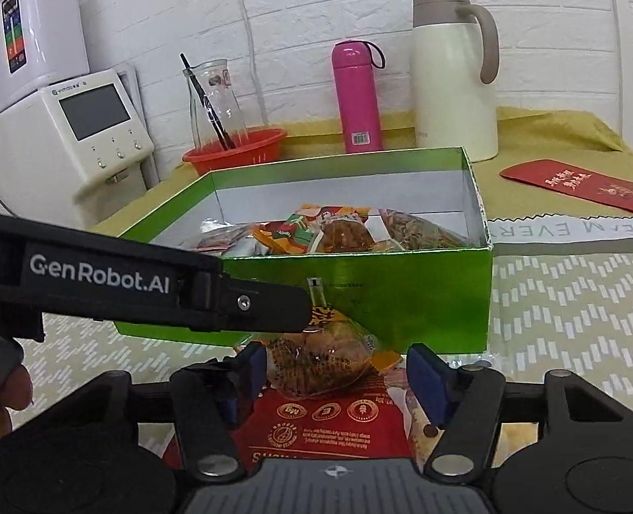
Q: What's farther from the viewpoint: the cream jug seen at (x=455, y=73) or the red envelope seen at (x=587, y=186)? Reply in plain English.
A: In this photo, of the cream jug seen at (x=455, y=73) and the red envelope seen at (x=587, y=186), the more distant one is the cream jug.
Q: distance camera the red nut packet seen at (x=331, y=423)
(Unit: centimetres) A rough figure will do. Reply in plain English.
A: In this image, the depth of the red nut packet seen at (x=331, y=423) is roughly 18 cm.
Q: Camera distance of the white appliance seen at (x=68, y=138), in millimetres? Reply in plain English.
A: The estimated depth of the white appliance seen at (x=68, y=138) from the camera is 616 mm.
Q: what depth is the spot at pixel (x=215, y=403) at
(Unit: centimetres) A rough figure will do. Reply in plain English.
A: The camera sees the spot at pixel (x=215, y=403) at a depth of 8 cm.
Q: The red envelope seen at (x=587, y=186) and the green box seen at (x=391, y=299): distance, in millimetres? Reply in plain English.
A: The red envelope seen at (x=587, y=186) and the green box seen at (x=391, y=299) sit about 349 mm from each other.
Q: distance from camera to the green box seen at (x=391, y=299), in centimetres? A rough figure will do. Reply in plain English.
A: The camera sees the green box seen at (x=391, y=299) at a depth of 21 cm.
